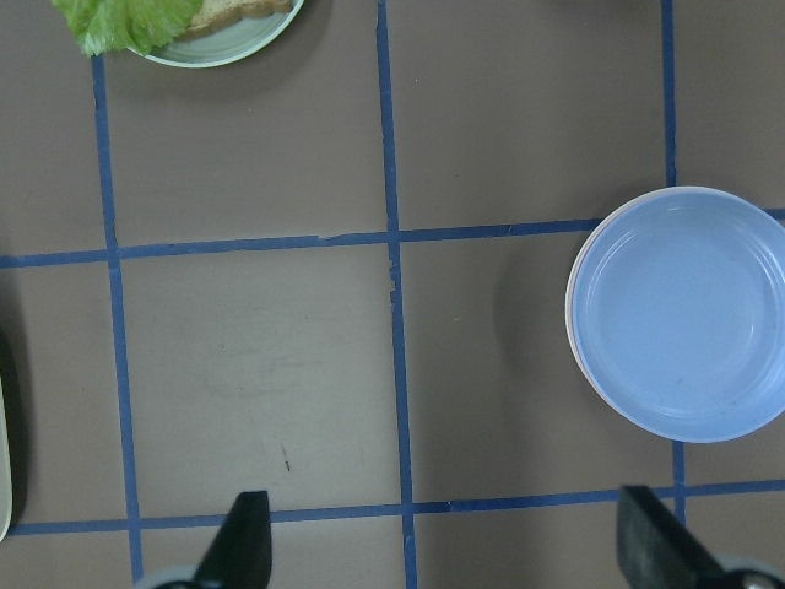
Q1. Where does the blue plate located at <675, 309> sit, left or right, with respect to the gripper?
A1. Right.

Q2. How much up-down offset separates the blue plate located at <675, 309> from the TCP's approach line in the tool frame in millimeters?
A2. Up: 8 mm.

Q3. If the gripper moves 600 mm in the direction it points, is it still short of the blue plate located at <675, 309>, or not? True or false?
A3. False.

